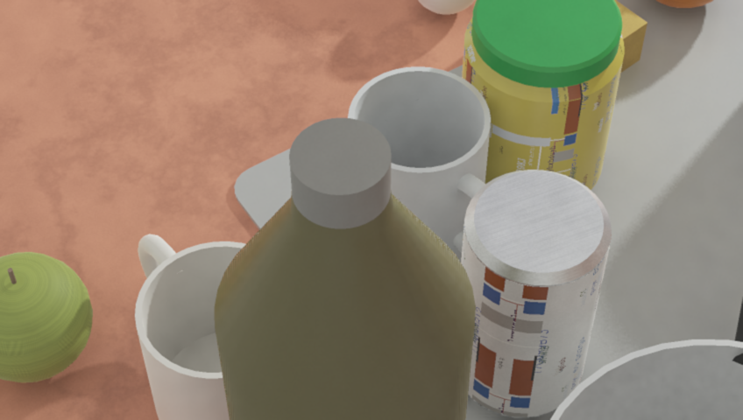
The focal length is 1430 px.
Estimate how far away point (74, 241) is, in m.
0.790
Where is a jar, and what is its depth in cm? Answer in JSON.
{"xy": [546, 82], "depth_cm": 71.4}
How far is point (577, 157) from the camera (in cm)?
76.2
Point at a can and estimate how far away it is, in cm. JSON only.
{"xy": [533, 288], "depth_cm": 62.5}
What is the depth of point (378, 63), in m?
0.875
